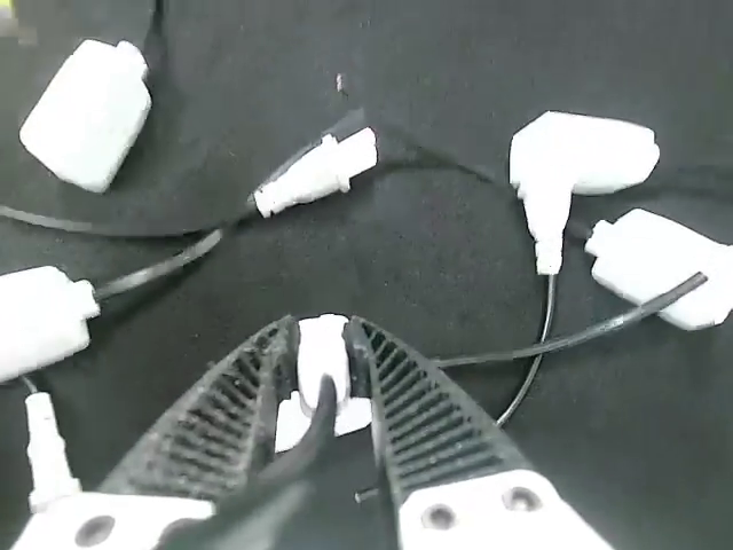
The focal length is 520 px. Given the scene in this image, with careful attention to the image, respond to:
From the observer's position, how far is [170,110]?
22.1 centimetres

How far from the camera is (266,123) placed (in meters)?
0.223

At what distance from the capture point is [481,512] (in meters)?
0.074

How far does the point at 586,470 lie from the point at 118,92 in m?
0.230

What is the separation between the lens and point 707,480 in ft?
0.673

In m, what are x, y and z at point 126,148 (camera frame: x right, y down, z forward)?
(-0.095, -0.048, 0.212)

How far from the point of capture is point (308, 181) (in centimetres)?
20.6

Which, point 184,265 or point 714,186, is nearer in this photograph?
point 184,265

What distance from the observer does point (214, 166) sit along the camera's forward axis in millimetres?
217

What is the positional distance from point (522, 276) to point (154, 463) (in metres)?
0.170

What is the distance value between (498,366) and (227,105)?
157mm

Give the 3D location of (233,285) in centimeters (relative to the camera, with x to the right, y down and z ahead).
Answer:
(-5.1, 0.8, 20.7)

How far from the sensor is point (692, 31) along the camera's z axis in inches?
9.94

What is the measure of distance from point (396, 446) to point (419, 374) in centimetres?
2.1

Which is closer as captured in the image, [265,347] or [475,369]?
[265,347]

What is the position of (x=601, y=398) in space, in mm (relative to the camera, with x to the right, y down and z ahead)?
(96, 53, 209)

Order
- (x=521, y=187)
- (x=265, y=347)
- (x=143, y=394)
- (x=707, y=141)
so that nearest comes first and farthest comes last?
(x=265, y=347) < (x=143, y=394) < (x=521, y=187) < (x=707, y=141)

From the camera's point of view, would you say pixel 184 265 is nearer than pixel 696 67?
Yes

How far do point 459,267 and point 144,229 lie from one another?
0.421 ft

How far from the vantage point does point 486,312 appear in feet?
0.697

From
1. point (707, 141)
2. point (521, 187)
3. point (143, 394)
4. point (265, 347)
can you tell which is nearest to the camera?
point (265, 347)

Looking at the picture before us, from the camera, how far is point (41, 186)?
8.23 inches
